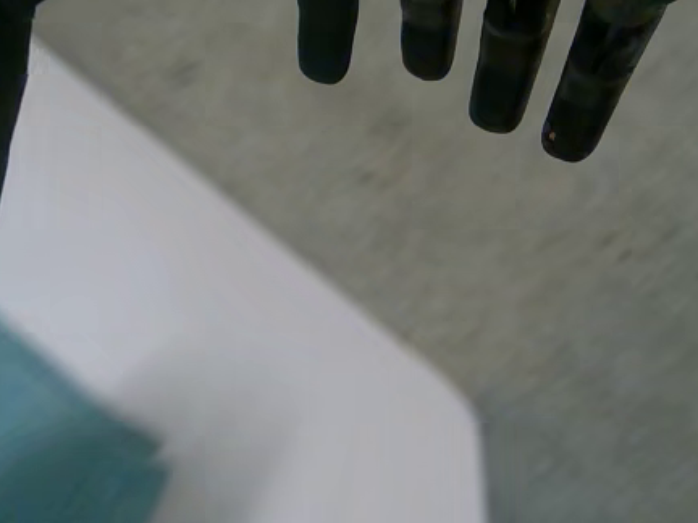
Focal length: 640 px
more distant: the surface at (367,510) or the surface at (227,225): The surface at (227,225)
the surface at (277,167) distance from viewpoint: 24.8 in
the table at (309,470) distance to camera: 15.0 in
